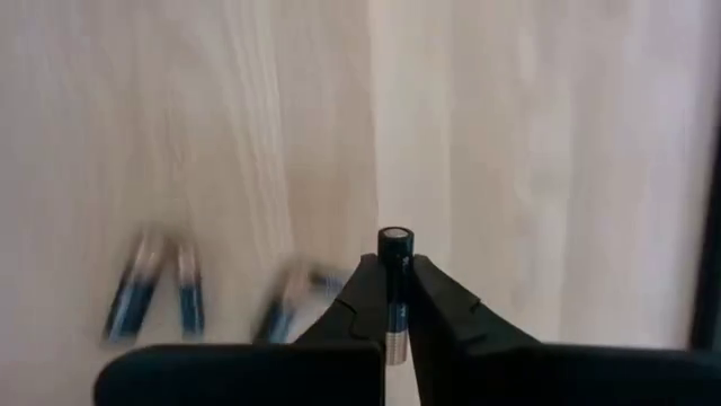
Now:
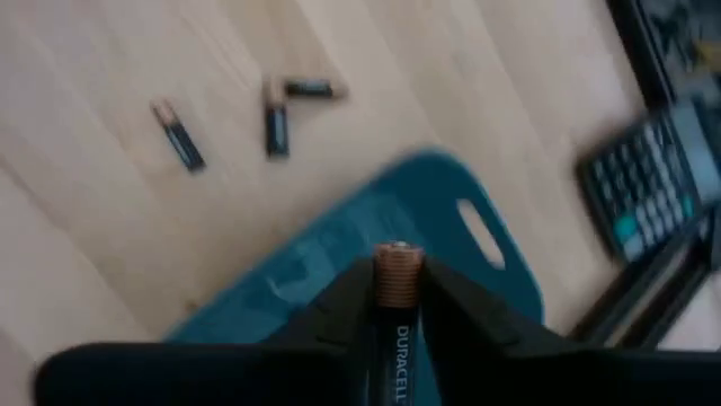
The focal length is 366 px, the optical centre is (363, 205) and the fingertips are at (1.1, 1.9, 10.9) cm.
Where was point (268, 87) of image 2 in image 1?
[290, 271]
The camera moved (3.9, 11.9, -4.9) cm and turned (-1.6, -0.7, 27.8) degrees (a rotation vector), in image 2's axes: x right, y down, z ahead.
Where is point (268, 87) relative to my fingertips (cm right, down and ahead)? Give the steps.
Same point in image 1: (290, 271)
Lens distortion: small
With the camera's turn undone = (290, 271) rotated by (1.6, 0.7, -27.8) degrees = (331, 286)
Disparity in y = 286 - 87 = 199 px
Pixels from centre = 286 - 205 = 81 px
Depth = (focal length · move down - pixels from centre · move ahead) / disparity = (366 · 11.9 - 81 · (-4.9)) / 199 = (4355.4 - (-396.9)) / 199 = 4752.3 / 199 = 23.9 cm
Right of the camera = (x - centre x) · depth / focal length = (268 - 363) · 23.9 / 366 = -6.2 cm
Down from the camera = (y - centre y) · depth / focal length = (87 - 205) · 23.9 / 366 = -7.7 cm
From the fingertips = (right, down, depth) - fingertips = (-6.2, -7.7, 23.9) - (1.1, 1.9, 10.9) = (-7.3, -9.6, 13.0) cm
Between the fingers? no
